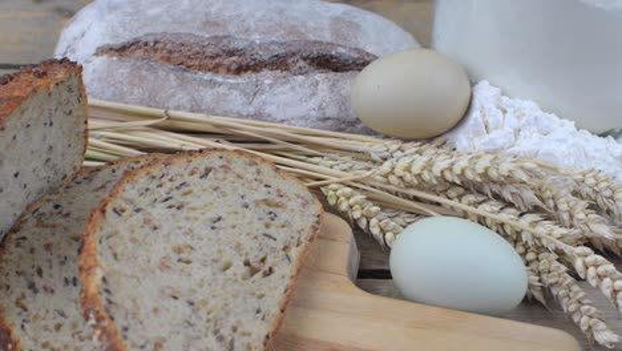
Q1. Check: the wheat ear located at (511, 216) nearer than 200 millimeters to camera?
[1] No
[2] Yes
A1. 1

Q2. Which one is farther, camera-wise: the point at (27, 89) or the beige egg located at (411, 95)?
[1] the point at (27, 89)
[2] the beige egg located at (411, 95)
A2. 2

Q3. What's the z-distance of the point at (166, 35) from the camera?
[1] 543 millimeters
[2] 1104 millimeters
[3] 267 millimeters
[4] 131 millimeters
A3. 1

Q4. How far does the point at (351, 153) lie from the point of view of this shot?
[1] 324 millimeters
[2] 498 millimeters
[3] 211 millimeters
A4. 2

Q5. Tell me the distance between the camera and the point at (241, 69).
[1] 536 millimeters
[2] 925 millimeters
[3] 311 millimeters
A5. 1

